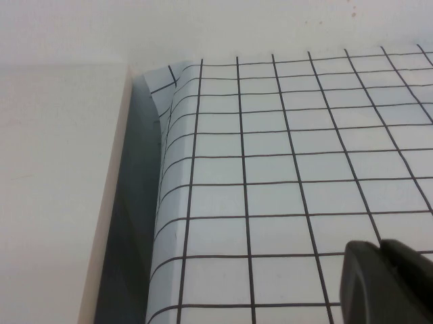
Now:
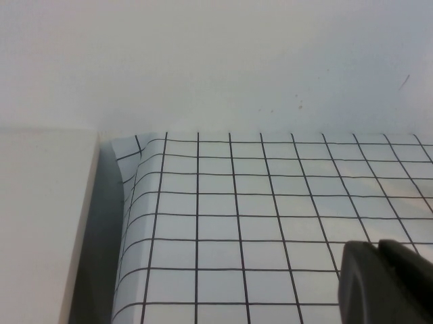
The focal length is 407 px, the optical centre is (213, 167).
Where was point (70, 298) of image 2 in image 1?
[107, 222]
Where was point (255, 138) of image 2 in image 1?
[302, 56]
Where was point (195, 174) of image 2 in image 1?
[236, 95]
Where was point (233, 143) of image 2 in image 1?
[277, 63]
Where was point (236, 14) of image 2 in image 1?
out of view
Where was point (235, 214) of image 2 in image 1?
[286, 130]
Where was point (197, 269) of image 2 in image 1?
[247, 184]
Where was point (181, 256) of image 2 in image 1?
[227, 173]
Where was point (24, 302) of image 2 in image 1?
[57, 224]
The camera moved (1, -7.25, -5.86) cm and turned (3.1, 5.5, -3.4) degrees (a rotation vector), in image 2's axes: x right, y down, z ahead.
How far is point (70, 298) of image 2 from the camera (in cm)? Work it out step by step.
Same point in image 1: (107, 222)
Lens distortion: small
Without the rotation = (107, 222) rotated by (-3.1, -5.5, 3.4) degrees = (59, 239)
Shift in y = 239 - 298 = -59 px
Pixels from centre = 239 - 167 = 72 px
Depth = (focal length · move down - pixels from centre · move ahead) / shift = (407 · (-7.25) - 72 · (-5.86)) / (-59) = (-2950.75 - (-421.92)) / (-59) = -2528.83 / (-59) = 42.9 cm
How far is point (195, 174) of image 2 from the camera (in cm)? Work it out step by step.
Same point in image 1: (236, 95)
Lens distortion: small
Without the rotation = (236, 95) rotated by (-3.1, -5.5, 3.4) degrees = (200, 118)
Shift in y = 118 - 174 = -56 px
Pixels from centre = 118 - 167 = -49 px
Depth = (focal length · move down - pixels from centre · move ahead) / shift = (407 · (-7.25) - (-49) · (-5.86)) / (-56) = (-2950.75 - 287.14) / (-56) = -3237.89 / (-56) = 57.8 cm
